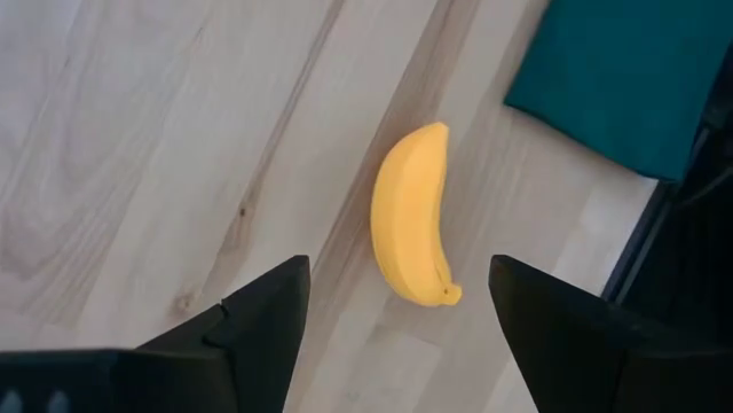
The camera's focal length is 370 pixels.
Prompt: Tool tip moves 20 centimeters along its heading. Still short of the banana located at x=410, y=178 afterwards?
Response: No.

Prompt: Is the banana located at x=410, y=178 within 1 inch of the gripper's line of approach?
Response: Yes.

